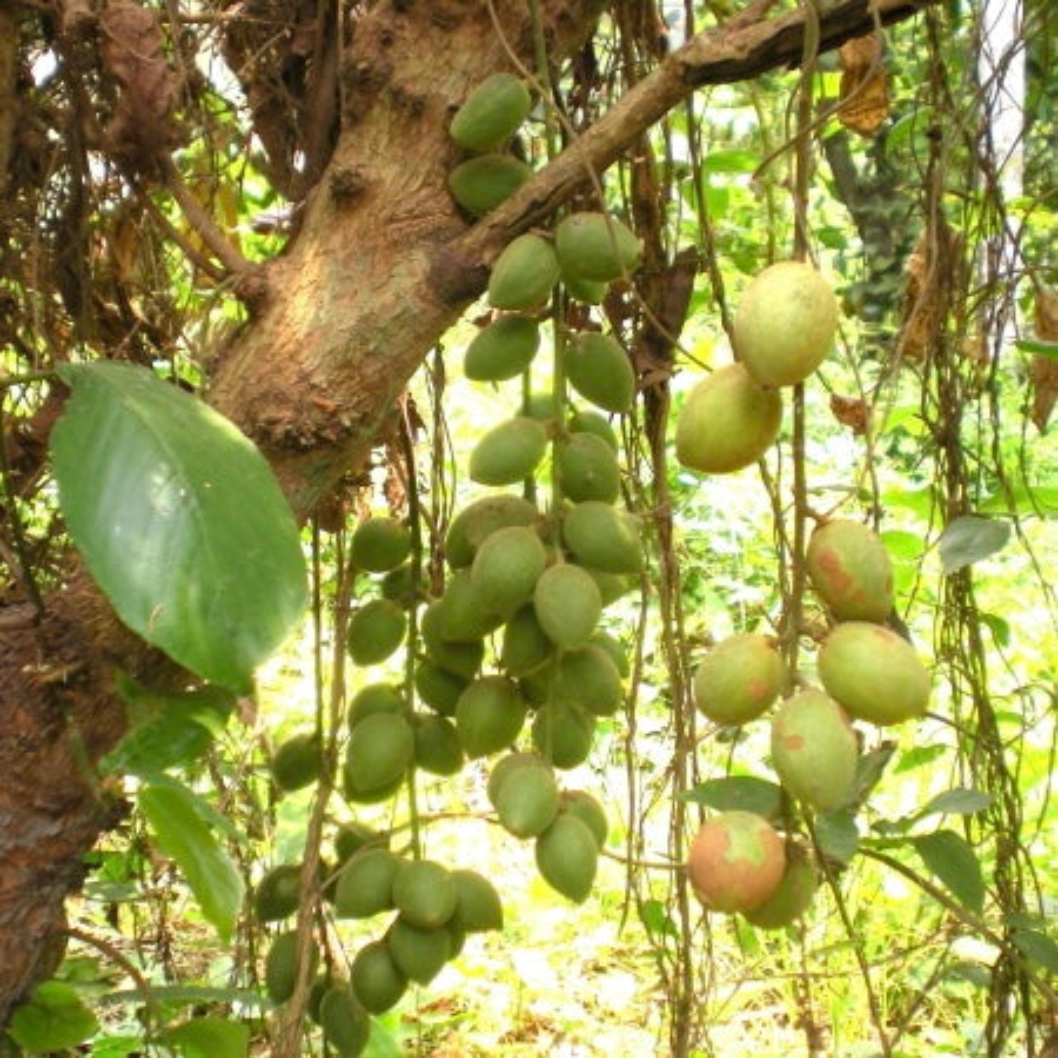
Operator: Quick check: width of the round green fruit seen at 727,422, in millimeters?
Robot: 27 mm
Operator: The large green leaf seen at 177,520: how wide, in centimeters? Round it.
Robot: 5 cm
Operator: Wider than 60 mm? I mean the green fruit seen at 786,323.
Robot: no
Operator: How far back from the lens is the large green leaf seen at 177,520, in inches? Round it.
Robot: 22 in
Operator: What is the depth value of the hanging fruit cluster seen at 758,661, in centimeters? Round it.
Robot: 59 cm
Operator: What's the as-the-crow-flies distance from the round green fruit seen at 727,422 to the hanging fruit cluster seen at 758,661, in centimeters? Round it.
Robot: 7 cm
